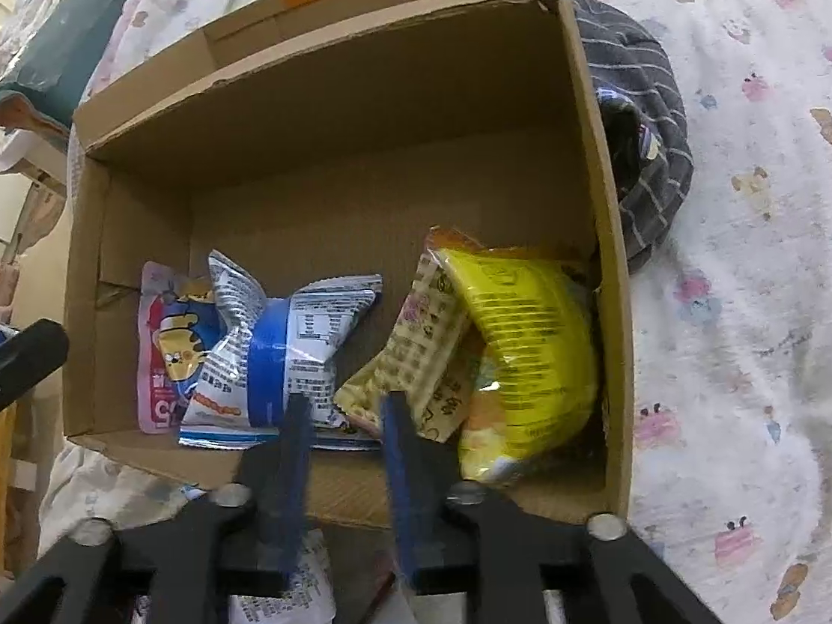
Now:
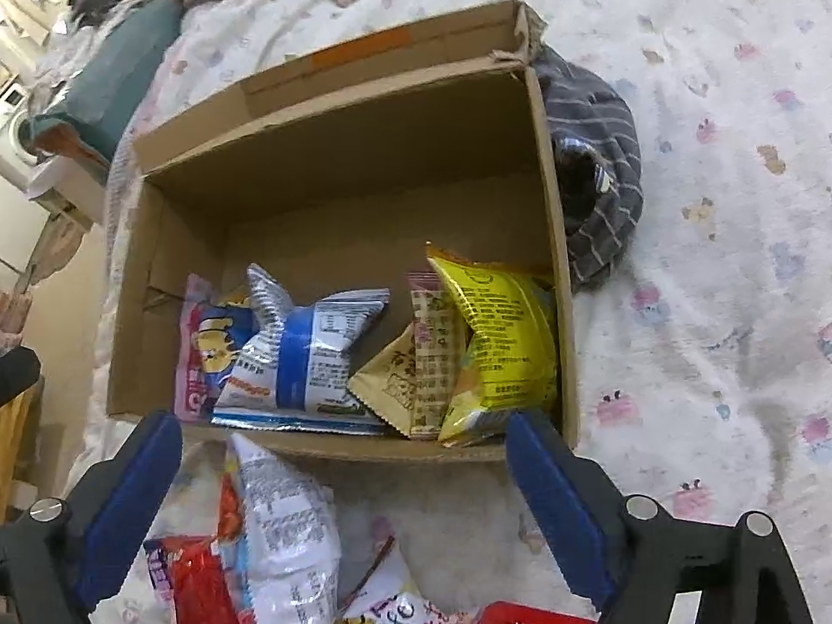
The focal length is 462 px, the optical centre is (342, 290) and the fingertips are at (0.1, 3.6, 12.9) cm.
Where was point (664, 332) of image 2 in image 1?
[714, 333]
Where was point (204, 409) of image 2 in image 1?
[173, 419]
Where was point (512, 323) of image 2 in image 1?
[545, 340]
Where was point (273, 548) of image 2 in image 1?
[252, 619]
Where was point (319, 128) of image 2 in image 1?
[293, 76]
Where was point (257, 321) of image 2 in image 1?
[224, 321]
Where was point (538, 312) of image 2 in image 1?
[574, 320]
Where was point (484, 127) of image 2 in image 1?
[496, 70]
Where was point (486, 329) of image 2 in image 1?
[514, 354]
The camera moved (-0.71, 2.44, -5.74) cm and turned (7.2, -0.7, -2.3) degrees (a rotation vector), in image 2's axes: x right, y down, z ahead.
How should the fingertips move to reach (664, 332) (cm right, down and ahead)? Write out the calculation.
In image 1: (714, 333)
Lens distortion: too large to triangulate
Depth by eye ≈ 21.9 cm
Right of the camera ≈ 18.6 cm
Down from the camera ≈ 2.4 cm
Offset = (right, down, depth) − fingertips = (18.6, 2.4, 21.9) − (0.1, 3.6, 12.9) = (18.5, -1.2, 9.0) cm
Between the fingers? no
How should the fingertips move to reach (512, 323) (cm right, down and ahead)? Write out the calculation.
In image 1: (545, 340)
Lens distortion: small
With the camera's turn undone = (545, 340) rotated by (-7.2, 0.7, 2.3) degrees = (553, 409)
Shift in y = 409 − 323 = 86 px
Pixels from centre = 409 − 290 = 119 px
Depth = (focal length × move down − pixels from centre × move ahead) / shift = (462 × 2.44 − 119 × (-5.74)) / 86 = (1127.28 − (-683.06)) / 86 = 1810.34 / 86 = 21.1 cm
Right of the camera ≈ 8.1 cm
Down from the camera ≈ 1.6 cm
Offset = (right, down, depth) − fingertips = (8.1, 1.6, 21.1) − (0.1, 3.6, 12.9) = (8.0, -2.0, 8.2) cm
Between the fingers? no
